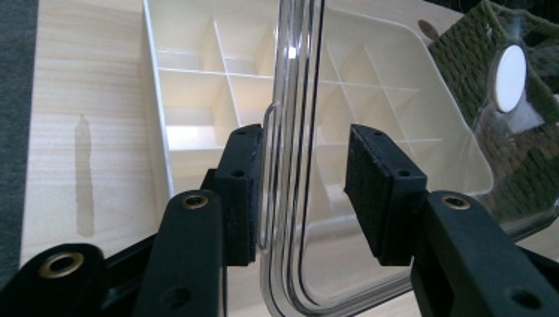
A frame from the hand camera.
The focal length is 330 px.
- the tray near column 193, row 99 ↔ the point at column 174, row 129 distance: 3.0 centimeters.
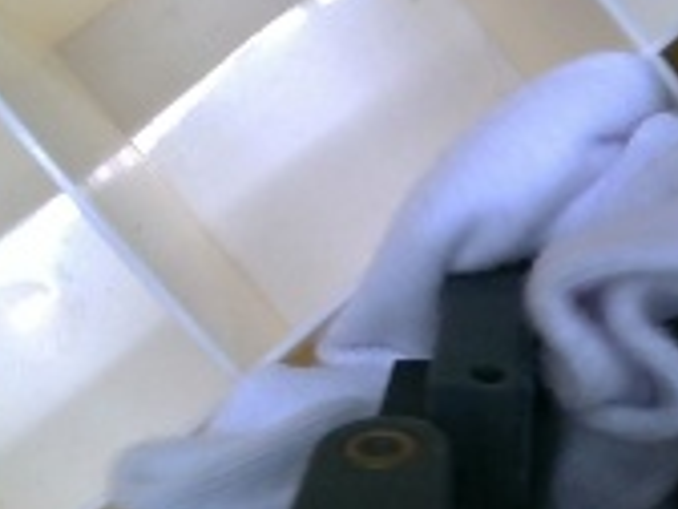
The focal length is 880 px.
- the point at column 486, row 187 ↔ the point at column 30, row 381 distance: 10.0 centimeters.
